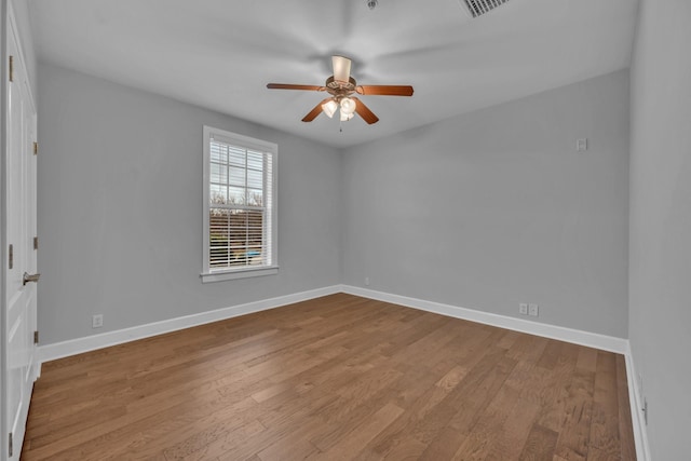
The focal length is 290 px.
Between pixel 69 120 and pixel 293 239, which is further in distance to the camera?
pixel 293 239

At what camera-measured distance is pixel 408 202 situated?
14.6ft

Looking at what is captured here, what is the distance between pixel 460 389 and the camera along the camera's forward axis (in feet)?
7.15

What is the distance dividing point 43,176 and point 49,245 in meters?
0.62

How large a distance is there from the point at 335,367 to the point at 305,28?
272 centimetres

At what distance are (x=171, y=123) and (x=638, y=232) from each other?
14.6 feet

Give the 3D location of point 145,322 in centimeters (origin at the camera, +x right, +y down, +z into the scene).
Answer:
(-219, 100, 317)

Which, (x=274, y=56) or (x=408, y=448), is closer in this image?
(x=408, y=448)

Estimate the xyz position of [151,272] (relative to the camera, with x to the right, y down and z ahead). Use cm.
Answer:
(-216, 47, 323)

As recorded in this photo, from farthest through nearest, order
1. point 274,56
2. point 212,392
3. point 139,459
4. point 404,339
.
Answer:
point 404,339, point 274,56, point 212,392, point 139,459

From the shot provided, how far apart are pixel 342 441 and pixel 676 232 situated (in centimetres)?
178

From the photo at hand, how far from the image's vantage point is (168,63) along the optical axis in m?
2.64

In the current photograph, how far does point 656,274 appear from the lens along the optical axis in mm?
1319

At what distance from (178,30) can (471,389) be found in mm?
3507

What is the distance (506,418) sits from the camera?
1845mm

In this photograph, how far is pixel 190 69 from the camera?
2744 millimetres

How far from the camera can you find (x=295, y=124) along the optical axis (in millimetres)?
4180

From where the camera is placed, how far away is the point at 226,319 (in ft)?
12.4

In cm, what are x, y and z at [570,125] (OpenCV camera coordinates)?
(235, -109, 302)

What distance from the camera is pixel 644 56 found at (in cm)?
182

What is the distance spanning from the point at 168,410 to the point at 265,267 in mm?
2450

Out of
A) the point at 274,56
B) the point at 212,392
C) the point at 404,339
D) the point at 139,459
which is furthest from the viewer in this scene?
the point at 404,339

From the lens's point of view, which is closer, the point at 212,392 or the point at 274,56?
the point at 212,392
